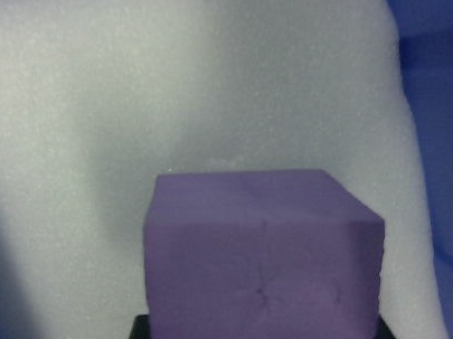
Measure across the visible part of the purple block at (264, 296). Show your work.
True span: about 5.7 cm
Edges: (147, 296), (378, 296)
Span in the image = 378 - 147 = 231 px
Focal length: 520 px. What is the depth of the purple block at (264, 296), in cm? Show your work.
Distance from the camera = focal length * true span / span in the image = 520 * 5.7 / 231 = 12.8 cm
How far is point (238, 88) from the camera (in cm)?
20.0
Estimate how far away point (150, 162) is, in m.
0.203
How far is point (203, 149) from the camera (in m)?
0.203
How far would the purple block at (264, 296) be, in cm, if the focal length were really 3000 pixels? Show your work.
Distance from the camera = focal length * true span / span in the image = 3000 * 5.7 / 231 = 74.0 cm
